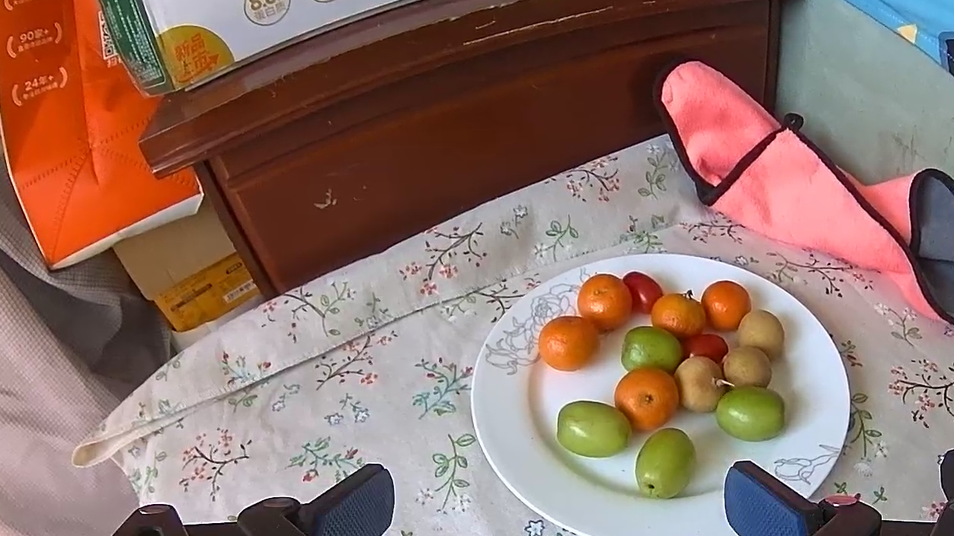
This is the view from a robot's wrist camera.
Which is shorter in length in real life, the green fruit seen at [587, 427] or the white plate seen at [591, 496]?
the green fruit
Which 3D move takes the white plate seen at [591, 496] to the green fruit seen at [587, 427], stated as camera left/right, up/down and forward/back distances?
0.2 centimeters left; 3.2 centimeters up; 0.9 centimeters forward
